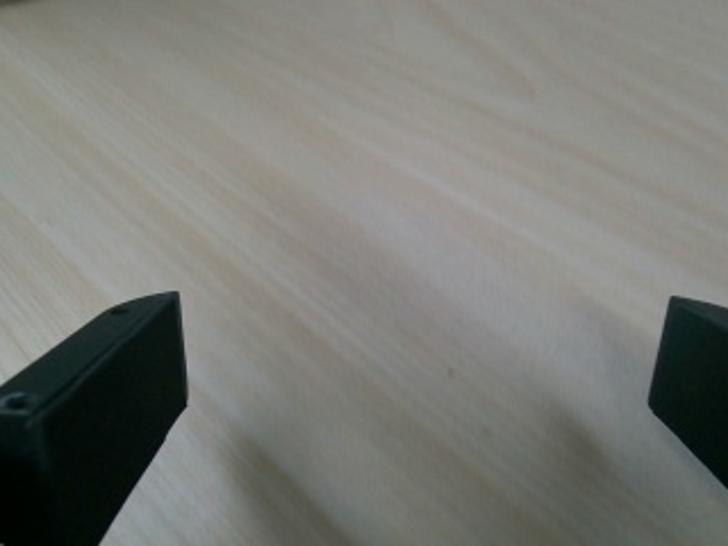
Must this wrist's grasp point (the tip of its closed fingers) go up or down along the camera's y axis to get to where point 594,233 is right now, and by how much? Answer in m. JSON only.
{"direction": "up", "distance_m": 0.019}

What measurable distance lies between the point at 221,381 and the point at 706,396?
0.097 metres

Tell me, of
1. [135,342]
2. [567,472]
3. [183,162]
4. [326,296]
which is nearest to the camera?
[135,342]

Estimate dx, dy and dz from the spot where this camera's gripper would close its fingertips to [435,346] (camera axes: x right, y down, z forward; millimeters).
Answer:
(8, 9, 7)

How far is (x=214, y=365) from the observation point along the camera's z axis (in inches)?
4.70

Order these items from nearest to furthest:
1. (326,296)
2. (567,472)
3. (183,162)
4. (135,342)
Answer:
(135,342)
(567,472)
(326,296)
(183,162)

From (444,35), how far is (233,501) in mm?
157

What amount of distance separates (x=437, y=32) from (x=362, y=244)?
88mm

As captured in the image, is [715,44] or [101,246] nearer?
[101,246]

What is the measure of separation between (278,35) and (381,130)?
0.188 ft

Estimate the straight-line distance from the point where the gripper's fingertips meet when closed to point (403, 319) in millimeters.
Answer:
11

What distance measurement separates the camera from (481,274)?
0.128 meters

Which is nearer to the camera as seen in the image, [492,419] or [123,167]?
[492,419]

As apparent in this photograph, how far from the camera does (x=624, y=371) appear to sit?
115 mm

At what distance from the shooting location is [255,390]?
0.381 ft

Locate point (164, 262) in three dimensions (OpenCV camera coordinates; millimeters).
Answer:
(-53, -3, 132)

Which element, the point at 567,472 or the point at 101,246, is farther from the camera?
the point at 101,246

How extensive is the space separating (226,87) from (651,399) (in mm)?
150

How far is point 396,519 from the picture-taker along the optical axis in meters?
0.103

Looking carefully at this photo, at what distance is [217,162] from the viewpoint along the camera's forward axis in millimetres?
147

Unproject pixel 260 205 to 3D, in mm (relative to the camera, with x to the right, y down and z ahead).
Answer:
(-29, -19, 140)

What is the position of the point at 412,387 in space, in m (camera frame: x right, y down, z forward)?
(0.011, 0.027, 0.115)

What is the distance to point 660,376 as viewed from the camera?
0.290 ft

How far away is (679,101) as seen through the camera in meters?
0.153

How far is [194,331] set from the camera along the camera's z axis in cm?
12.3

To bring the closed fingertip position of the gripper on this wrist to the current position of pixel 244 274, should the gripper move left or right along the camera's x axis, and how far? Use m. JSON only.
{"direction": "left", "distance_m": 0.041}

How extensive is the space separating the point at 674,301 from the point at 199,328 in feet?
0.338
